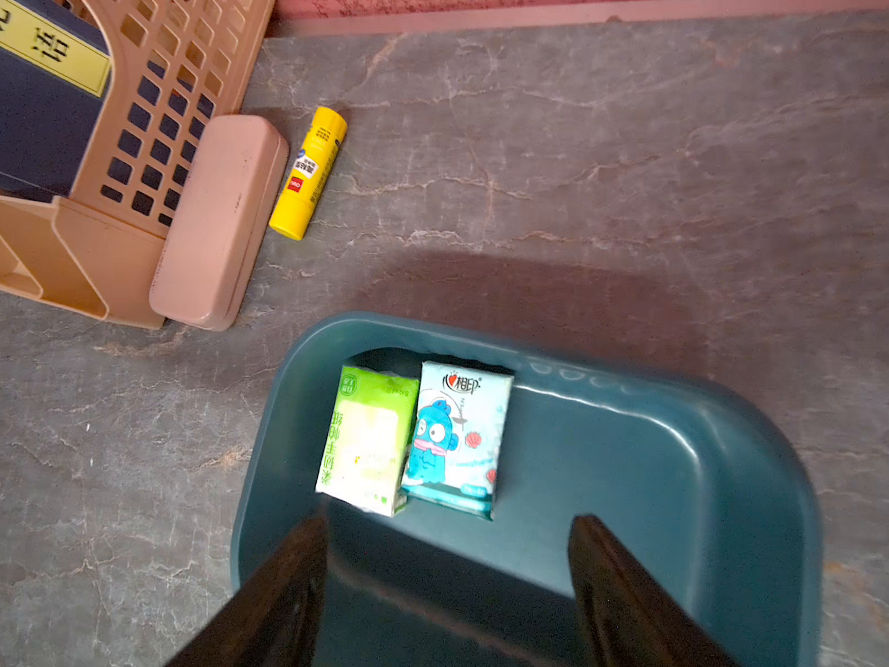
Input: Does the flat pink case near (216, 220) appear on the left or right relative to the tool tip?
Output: From what I can see, left.
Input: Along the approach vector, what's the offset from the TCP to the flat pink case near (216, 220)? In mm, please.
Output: Roughly 230 millimetres.
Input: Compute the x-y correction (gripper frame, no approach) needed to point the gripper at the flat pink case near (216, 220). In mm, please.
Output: To center the flat pink case near (216, 220) on the tool axis, the gripper moves 178 millimetres to the left and 27 millimetres up.
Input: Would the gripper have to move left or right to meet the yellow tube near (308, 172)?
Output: Hmm, left.
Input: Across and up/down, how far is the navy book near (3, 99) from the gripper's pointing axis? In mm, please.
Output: In the gripper's frame, pointing the fingers straight at the navy book near (3, 99) calls for a shift of 311 millimetres to the left and 104 millimetres up.
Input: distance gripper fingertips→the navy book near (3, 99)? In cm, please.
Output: 40.4 centimetres.
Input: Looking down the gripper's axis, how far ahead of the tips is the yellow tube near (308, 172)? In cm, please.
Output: 23.9 centimetres or so.
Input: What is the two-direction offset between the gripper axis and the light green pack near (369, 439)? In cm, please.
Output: To line the gripper up with the light green pack near (369, 439) in its own frame, it should move 4.4 centimetres to the left and 6.4 centimetres down.
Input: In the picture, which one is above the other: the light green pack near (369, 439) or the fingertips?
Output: The light green pack near (369, 439) appears above the fingertips in the picture.
